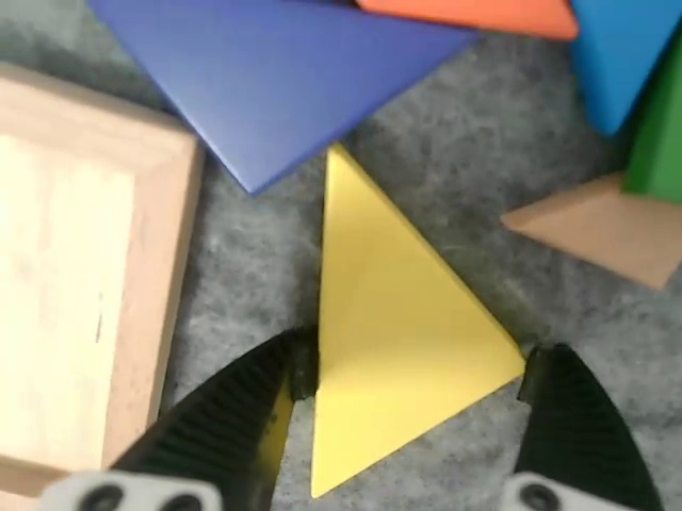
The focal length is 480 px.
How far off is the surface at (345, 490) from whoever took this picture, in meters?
roughly 0.142m
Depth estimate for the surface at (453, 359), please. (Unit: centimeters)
roughly 11.1cm
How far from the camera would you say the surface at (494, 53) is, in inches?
roughly 3.4in
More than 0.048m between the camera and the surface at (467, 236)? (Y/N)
Y
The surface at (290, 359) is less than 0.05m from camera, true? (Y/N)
N
